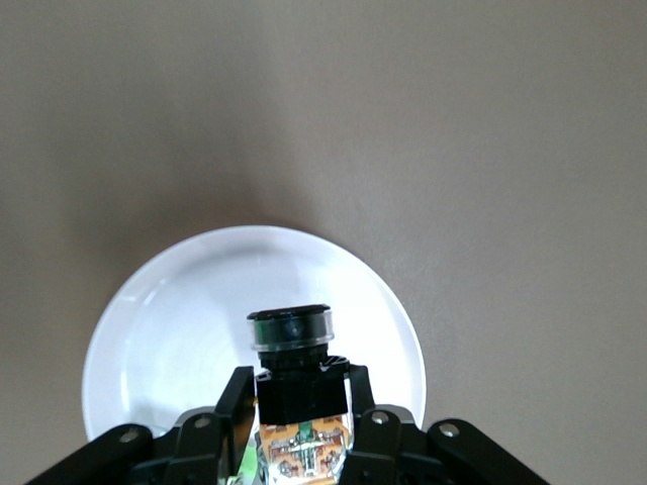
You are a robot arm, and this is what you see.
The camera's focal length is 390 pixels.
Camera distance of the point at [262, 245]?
215 millimeters
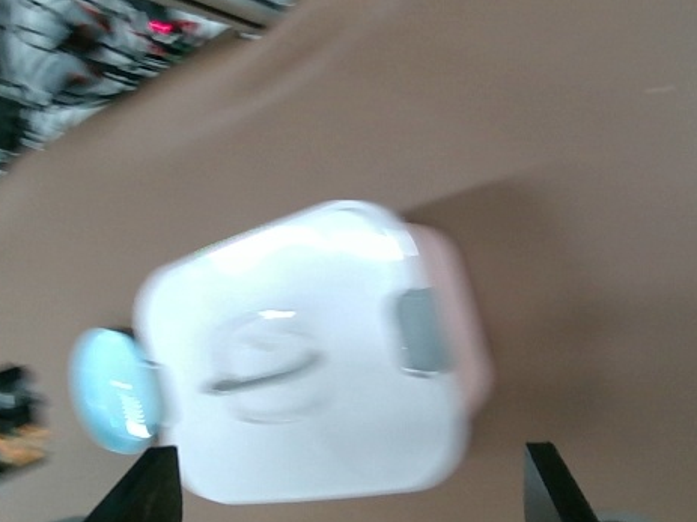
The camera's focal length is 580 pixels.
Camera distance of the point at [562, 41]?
500 millimeters
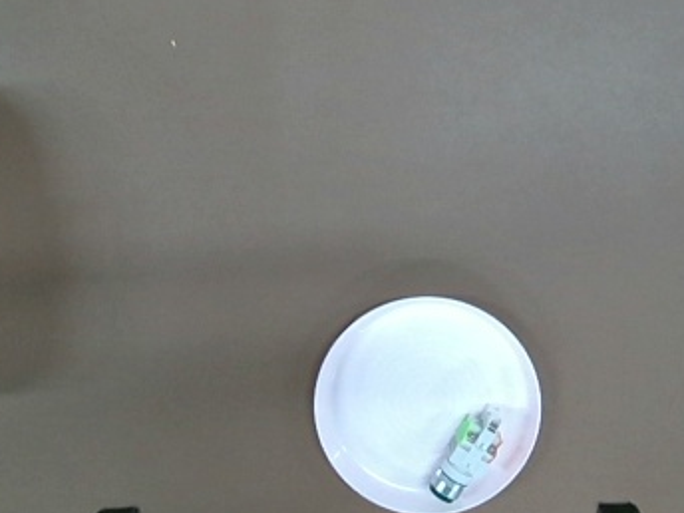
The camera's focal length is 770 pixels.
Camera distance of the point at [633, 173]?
593 millimeters
